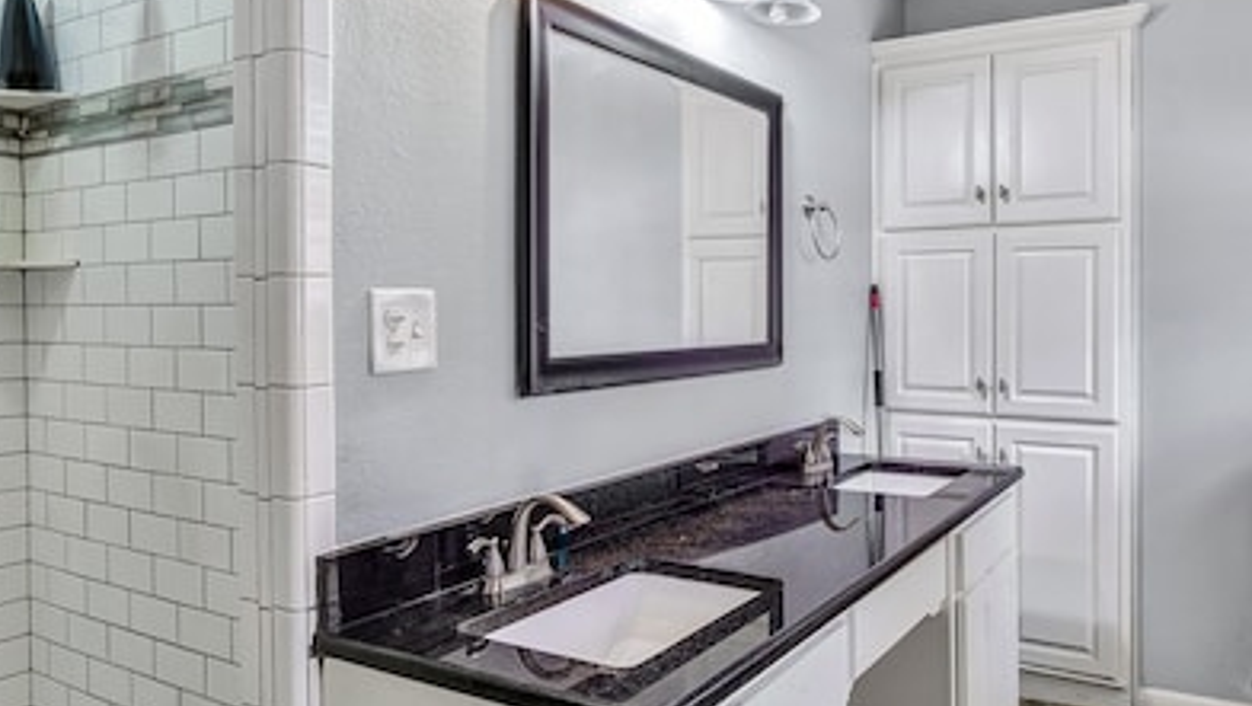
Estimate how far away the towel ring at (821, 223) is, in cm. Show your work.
Endpoints: (810, 194), (829, 260)
Real size ≈ 20.6 cm
Size in pixels = √((829 − 810)² + (260 − 194)²) = 69 px
Focal length ≈ 970 px
Depth = focal length × real size ÷ size in pixels = 970 × 20.6 ÷ 69 = 289.6 cm
